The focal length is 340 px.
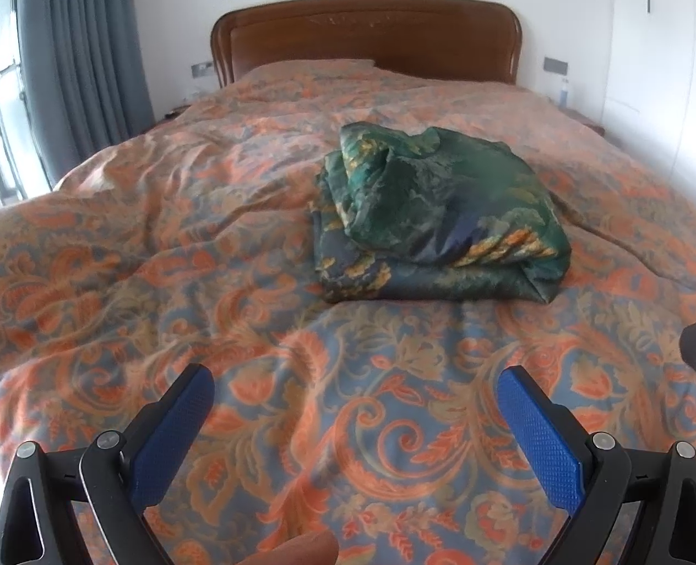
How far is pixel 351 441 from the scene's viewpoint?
22.9cm

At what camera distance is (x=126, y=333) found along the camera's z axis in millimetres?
303

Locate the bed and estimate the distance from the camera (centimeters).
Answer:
[137, 248], 42.7 centimeters

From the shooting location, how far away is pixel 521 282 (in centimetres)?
32.4

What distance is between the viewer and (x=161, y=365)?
0.905ft

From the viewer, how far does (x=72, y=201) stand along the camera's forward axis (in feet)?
1.367

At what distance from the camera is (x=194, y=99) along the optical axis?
5.960ft

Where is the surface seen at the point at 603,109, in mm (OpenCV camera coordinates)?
(1671, -1112, 1538)

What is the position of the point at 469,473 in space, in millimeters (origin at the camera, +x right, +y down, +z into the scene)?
(85, 136, 202)

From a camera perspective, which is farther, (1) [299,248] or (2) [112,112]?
(2) [112,112]

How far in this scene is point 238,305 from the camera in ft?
1.140

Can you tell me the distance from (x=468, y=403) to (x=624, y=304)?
245 mm

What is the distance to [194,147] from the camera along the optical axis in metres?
0.772

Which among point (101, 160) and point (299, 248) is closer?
point (299, 248)

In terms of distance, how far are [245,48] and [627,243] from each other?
6.420 ft

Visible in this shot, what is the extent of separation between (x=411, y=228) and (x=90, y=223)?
1.522ft

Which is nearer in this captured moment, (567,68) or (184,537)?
(184,537)

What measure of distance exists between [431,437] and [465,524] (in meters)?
0.072
